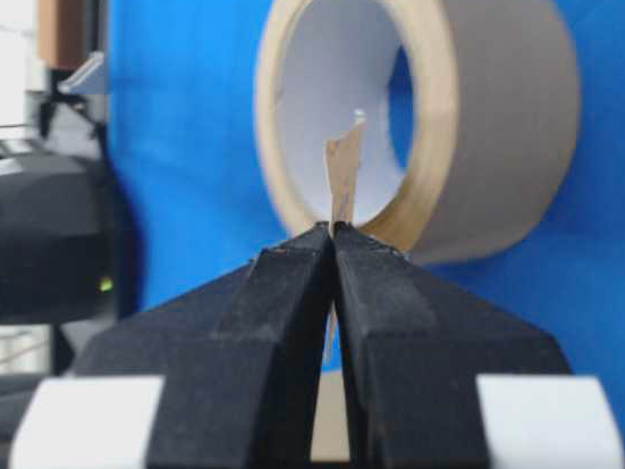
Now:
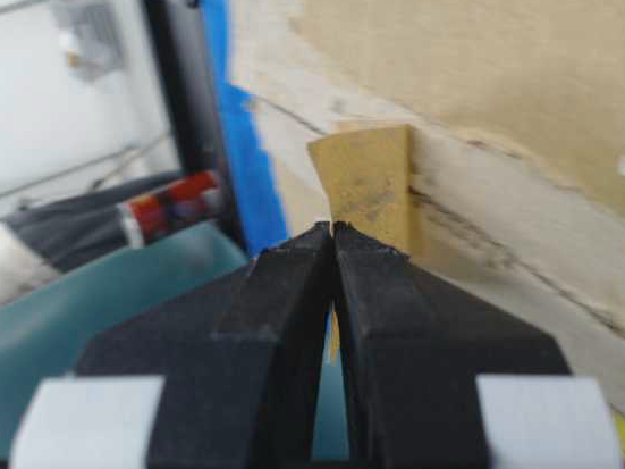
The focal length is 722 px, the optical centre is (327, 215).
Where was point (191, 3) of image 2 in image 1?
hidden
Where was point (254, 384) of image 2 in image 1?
on the gripper
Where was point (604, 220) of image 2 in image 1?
out of view
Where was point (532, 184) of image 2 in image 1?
out of view
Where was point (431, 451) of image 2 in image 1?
on the gripper
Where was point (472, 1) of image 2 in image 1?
out of view
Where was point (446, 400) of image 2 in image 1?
on the gripper
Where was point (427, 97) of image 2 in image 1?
out of view
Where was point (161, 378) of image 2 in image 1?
on the gripper
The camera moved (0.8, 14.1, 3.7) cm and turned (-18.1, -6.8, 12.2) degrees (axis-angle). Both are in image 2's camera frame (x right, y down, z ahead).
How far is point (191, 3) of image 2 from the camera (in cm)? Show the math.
Match in image 1: hidden, so can't triangulate
Estimated depth ≈ 57.9 cm
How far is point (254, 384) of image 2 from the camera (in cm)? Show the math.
Match in image 1: it moves with the camera, so can't triangulate
Estimated depth ≈ 6.8 cm
